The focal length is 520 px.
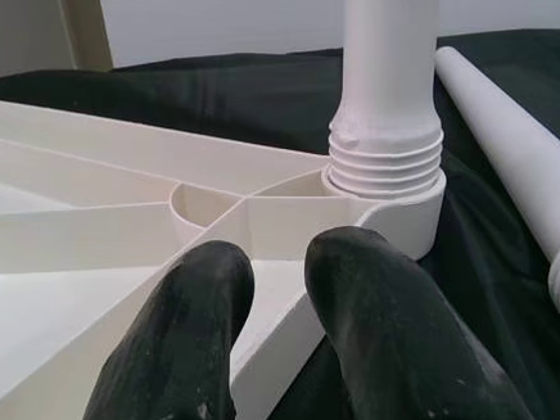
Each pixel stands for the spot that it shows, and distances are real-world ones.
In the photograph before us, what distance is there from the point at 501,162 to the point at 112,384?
258mm

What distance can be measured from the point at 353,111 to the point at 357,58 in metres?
0.020

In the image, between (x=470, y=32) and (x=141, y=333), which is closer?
(x=141, y=333)

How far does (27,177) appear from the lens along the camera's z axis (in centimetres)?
29.0

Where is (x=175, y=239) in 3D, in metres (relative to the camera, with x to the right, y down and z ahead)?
(-0.044, 0.012, 0.215)

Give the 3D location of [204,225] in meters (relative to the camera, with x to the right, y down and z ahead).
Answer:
(-0.032, 0.006, 0.218)

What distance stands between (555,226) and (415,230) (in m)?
0.054

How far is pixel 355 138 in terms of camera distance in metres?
0.204

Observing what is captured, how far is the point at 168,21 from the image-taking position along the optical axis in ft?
1.784

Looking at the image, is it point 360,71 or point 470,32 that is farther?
point 470,32

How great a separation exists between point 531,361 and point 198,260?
0.476 ft

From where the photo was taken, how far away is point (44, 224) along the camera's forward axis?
0.217 meters

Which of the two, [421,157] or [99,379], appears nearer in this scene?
[99,379]

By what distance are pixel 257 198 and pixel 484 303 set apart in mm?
99

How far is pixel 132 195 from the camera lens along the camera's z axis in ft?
0.816

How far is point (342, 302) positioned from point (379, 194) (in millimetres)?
126

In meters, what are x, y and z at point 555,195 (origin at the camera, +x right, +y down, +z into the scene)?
(0.116, -0.006, 0.230)

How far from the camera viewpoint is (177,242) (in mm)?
215

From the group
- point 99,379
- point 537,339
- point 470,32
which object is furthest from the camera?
point 470,32

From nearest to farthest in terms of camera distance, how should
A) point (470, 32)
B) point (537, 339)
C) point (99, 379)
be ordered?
point (99, 379), point (537, 339), point (470, 32)

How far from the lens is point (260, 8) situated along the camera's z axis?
52.6cm

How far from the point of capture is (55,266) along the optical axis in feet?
0.721

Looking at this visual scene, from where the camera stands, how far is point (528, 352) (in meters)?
0.186
